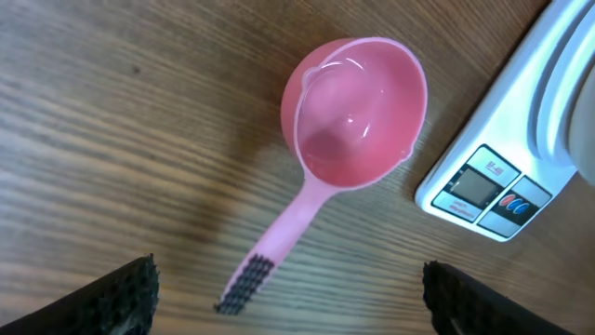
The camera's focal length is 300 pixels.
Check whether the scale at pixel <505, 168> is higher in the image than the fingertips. Yes.
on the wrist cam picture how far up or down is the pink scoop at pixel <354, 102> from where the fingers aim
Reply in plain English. Go 0.030 metres up.
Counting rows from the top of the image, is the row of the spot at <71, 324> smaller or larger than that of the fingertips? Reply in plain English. The row number is larger for the spot at <71, 324>.
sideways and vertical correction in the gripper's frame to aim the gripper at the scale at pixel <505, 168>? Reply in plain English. Shift 0.157 metres to the right and 0.027 metres down.
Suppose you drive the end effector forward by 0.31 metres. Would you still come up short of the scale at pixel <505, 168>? No
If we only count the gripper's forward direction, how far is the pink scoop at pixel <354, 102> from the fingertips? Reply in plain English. 0.099 metres more.
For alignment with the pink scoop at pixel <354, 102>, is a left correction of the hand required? No
